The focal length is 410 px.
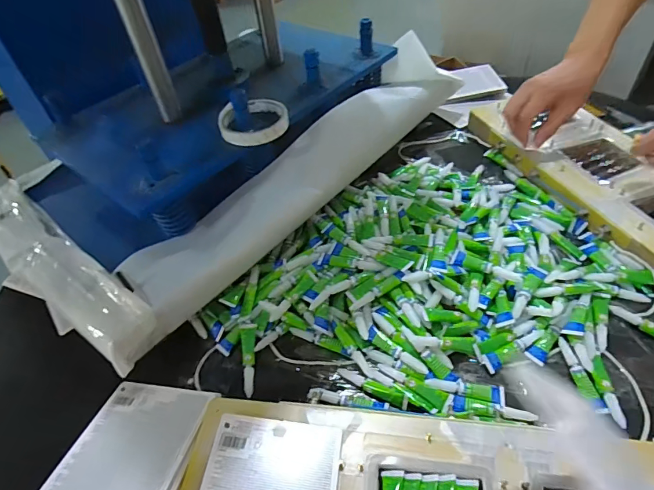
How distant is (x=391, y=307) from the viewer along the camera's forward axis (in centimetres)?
48.7

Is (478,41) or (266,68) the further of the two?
(478,41)

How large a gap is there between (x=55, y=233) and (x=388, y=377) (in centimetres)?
44.0

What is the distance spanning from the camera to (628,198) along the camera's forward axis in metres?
0.557

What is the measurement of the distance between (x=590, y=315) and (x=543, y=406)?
13.0 centimetres

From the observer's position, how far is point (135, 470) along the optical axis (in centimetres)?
37.2

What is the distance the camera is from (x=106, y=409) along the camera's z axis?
0.436 meters

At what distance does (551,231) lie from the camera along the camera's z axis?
21.92 inches

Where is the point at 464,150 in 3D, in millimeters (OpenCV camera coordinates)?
(244, -167, 729)

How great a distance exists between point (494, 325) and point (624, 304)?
0.553 ft

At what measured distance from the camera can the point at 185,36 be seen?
659mm

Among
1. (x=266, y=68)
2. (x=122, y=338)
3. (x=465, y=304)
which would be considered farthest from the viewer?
(x=266, y=68)

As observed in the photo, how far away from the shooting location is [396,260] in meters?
0.510

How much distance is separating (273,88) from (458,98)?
1.220 ft

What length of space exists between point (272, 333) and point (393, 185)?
0.302m

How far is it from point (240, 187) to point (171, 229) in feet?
0.332

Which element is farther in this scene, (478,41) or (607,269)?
(478,41)

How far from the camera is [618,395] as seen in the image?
0.414 m

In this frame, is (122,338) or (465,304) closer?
(122,338)

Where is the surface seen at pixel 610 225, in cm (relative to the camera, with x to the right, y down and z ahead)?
(36.7, -2.5, 53.2)

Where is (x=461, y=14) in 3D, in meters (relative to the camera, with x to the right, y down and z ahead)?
(0.698, -1.198, 2.137)

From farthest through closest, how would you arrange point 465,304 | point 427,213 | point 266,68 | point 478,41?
point 478,41, point 266,68, point 427,213, point 465,304

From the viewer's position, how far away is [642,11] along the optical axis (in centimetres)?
182.9
